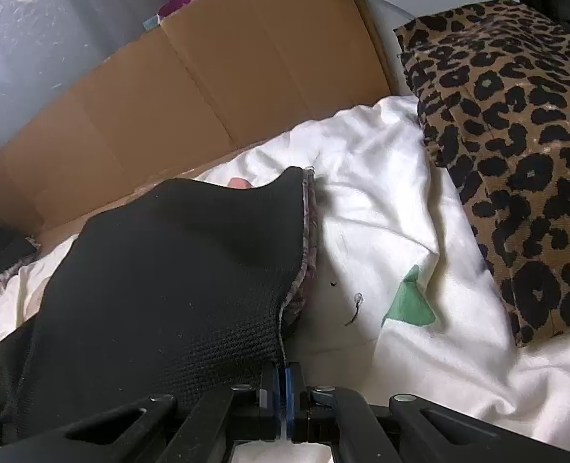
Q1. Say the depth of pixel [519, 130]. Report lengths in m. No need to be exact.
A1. 0.18

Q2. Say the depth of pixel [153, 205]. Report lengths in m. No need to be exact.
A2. 0.33

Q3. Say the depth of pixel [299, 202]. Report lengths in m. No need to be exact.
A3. 0.31

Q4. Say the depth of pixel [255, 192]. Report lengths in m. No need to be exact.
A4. 0.34

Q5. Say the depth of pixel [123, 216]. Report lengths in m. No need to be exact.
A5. 0.35

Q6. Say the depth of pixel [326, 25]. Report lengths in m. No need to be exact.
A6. 0.40

